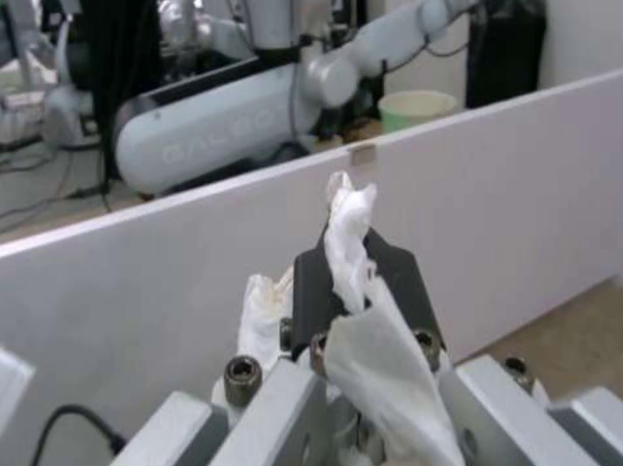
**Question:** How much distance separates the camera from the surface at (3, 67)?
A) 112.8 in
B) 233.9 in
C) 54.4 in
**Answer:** A) 112.8 in

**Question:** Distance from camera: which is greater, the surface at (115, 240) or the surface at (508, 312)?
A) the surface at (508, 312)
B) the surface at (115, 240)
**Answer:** A) the surface at (508, 312)

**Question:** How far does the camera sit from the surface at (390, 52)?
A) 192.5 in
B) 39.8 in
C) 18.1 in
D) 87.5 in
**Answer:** B) 39.8 in

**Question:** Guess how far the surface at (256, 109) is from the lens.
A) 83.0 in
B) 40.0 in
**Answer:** B) 40.0 in

